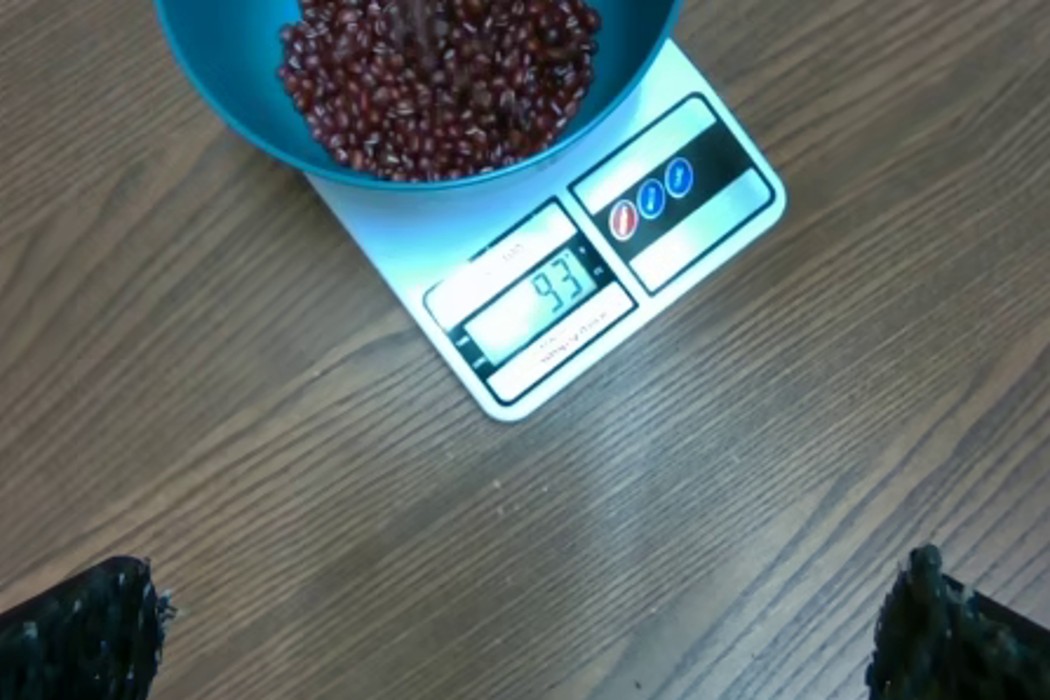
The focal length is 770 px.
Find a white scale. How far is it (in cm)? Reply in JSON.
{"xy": [532, 261], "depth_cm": 30.3}
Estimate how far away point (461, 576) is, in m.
0.31
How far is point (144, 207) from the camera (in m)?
0.33
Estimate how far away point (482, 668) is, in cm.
30.2
